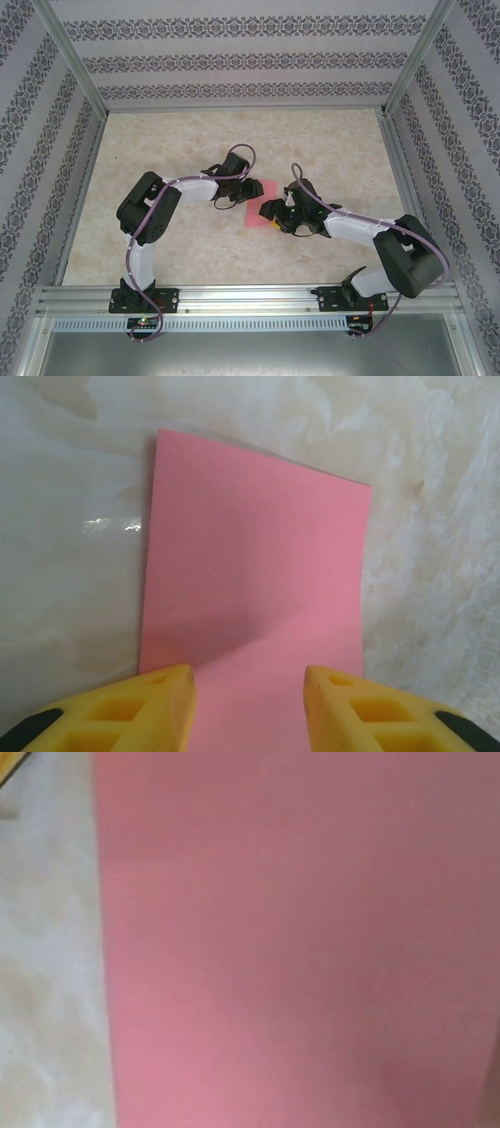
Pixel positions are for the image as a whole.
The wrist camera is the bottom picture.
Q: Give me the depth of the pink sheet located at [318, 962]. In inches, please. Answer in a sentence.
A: Along the camera's viewing axis, the pink sheet located at [318, 962] is 4.8in out.
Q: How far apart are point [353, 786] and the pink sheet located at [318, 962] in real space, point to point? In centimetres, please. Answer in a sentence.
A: The vector from point [353, 786] to the pink sheet located at [318, 962] has a length of 2.7cm.
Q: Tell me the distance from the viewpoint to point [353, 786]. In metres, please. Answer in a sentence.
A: The z-distance from the camera to point [353, 786] is 0.113m.
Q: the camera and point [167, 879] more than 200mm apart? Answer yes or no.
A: no
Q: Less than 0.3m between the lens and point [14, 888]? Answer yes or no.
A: yes
